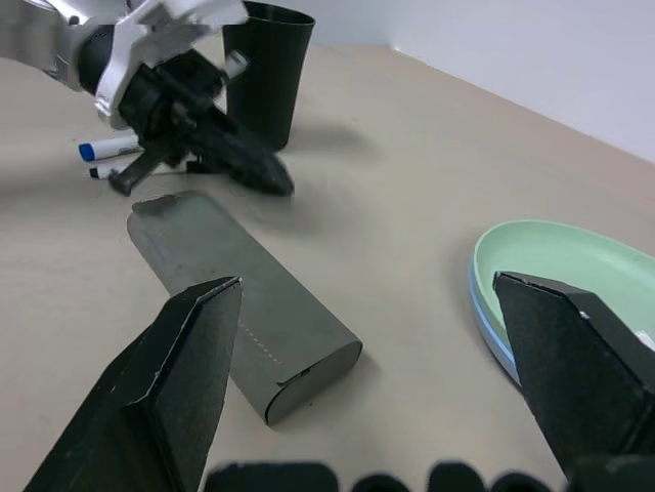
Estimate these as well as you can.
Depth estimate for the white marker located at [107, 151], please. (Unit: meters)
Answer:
0.313
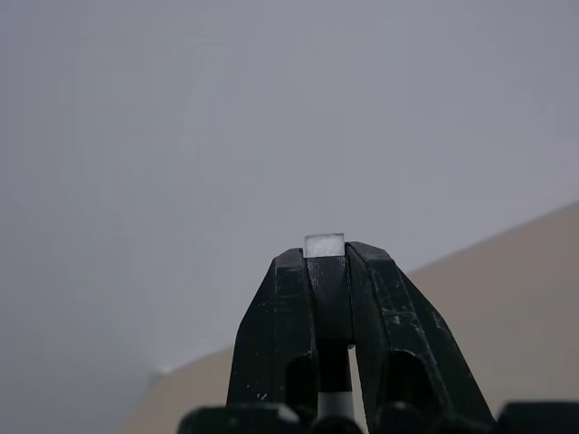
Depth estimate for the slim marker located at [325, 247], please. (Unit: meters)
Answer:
0.091
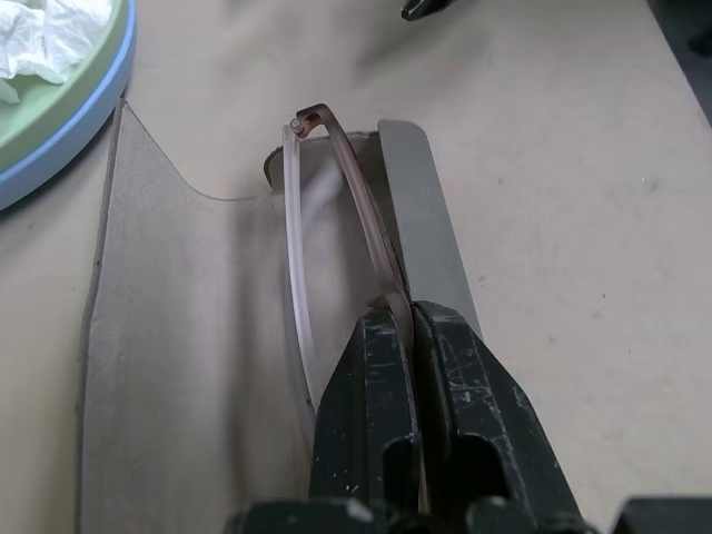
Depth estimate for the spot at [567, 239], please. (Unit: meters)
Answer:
0.154
